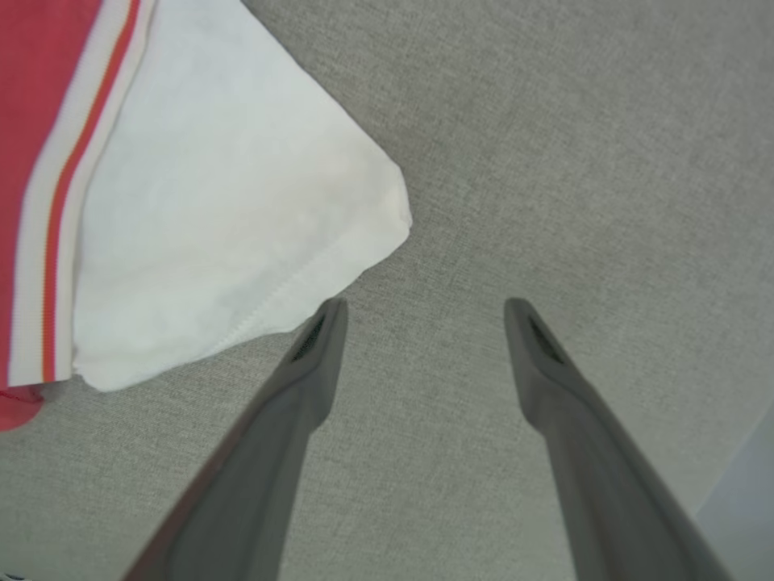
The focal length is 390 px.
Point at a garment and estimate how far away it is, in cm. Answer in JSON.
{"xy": [246, 211], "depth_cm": 14.6}
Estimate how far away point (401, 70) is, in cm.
14.6
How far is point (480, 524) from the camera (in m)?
0.214
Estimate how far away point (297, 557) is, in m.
0.201
